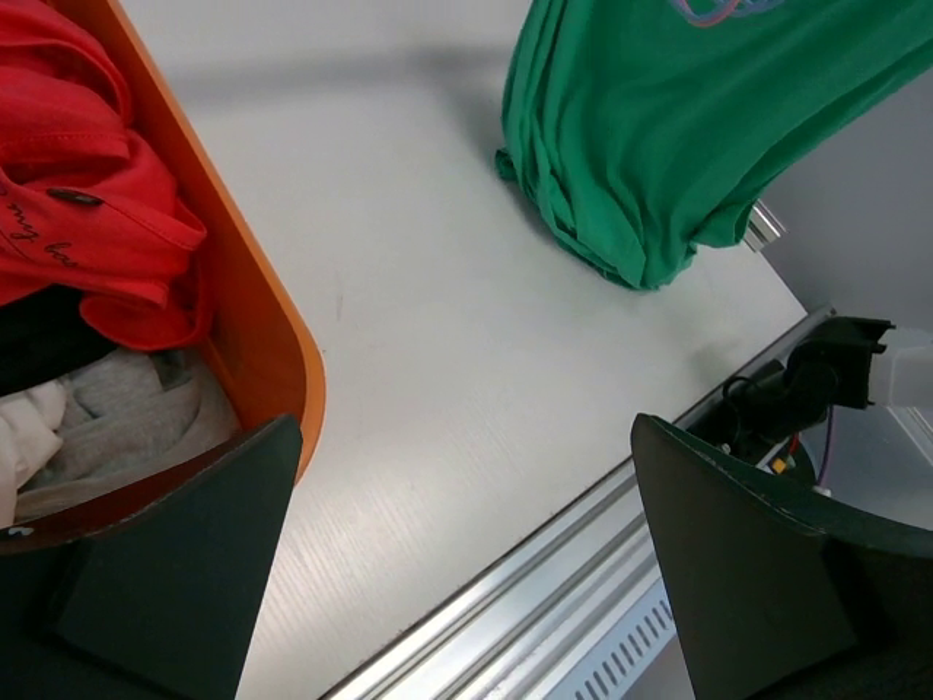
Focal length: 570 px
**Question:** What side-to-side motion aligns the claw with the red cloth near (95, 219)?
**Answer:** left by 14.8 cm

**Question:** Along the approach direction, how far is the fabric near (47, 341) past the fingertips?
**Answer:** about 8.4 cm

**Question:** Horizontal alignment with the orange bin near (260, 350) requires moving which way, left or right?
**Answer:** left

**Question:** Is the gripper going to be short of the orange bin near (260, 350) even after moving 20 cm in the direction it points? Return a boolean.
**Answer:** false

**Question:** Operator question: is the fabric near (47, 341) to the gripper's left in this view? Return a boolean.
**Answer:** true

